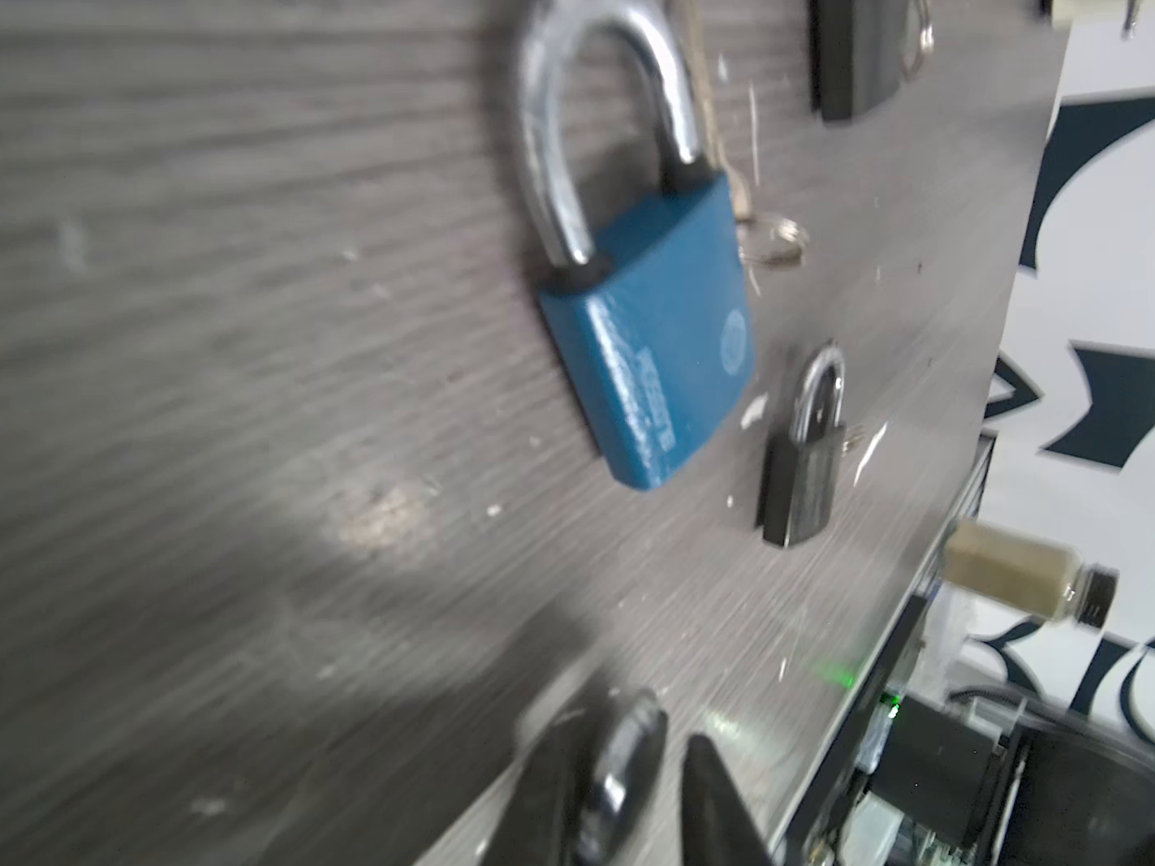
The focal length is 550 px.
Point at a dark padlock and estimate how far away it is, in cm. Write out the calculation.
Pixel: (803, 449)
Endpoints: (795, 544), (819, 349)
Apparent span = √((819 - 795)² + (544 - 349)²) = 196 px
Physical span ≈ 5.0 cm
Distance from the camera = focal length · physical span / apparent span = 550 · 5.0 / 196 = 14.0 cm
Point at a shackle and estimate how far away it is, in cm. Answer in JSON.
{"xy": [560, 208], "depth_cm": 6.8}
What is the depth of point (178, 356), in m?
0.05
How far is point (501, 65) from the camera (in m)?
0.07
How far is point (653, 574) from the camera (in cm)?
12.1
